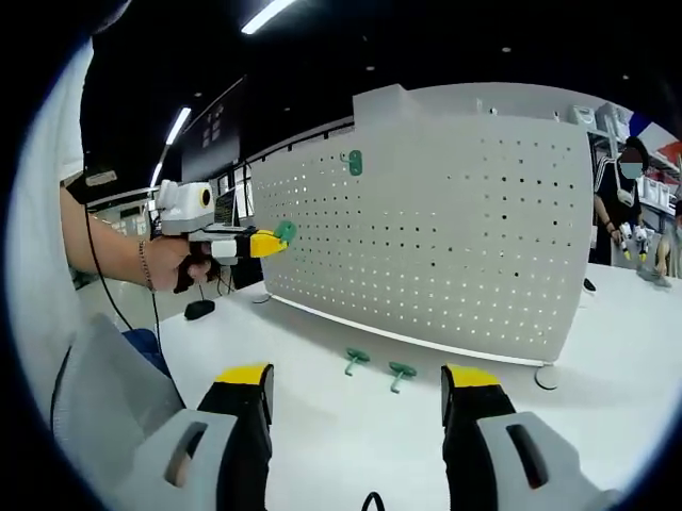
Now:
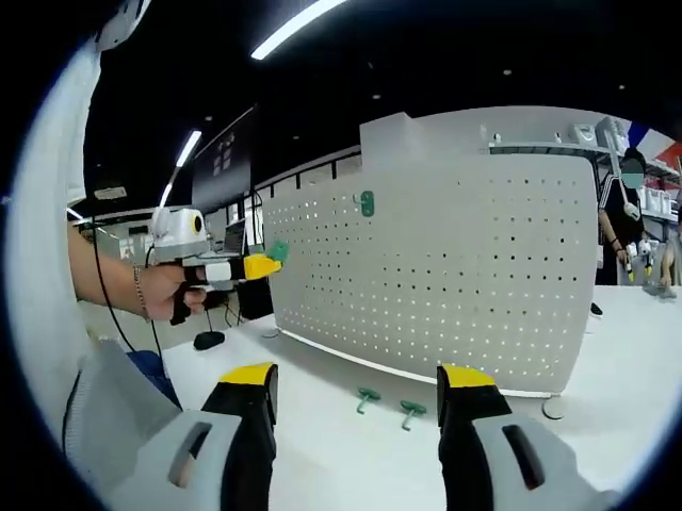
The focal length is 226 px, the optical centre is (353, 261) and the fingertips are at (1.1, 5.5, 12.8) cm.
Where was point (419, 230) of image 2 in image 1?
[408, 188]
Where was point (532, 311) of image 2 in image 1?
[524, 273]
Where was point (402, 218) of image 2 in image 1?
[391, 177]
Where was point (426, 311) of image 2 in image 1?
[416, 270]
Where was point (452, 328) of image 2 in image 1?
[442, 288]
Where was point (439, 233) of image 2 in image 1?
[430, 191]
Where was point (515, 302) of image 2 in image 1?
[507, 264]
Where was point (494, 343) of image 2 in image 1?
[486, 305]
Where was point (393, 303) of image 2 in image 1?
[382, 263]
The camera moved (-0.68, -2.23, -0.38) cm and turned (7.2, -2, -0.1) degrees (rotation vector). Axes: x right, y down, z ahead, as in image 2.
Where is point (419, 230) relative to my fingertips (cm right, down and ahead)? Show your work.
Match in image 1: (408, 188)
Lens distortion: too large to triangulate
Depth by eye ≈ 33.4 cm
Right of the camera ≈ 10.1 cm
Down from the camera ≈ -4.8 cm
Offset = (right, down, depth) − fingertips = (10.1, -4.8, 33.4) − (1.1, 5.5, 12.8) = (9.0, -10.3, 20.6) cm
Between the fingers? no
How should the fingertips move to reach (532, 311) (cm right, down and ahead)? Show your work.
Match in image 1: (524, 273)
Lens distortion: too large to triangulate
Depth by eye ≈ 24.2 cm
Right of the camera ≈ 25.5 cm
Down from the camera ≈ 7.1 cm
Offset = (right, down, depth) − fingertips = (25.5, 7.1, 24.2) − (1.1, 5.5, 12.8) = (24.4, 1.6, 11.4) cm
Between the fingers? no
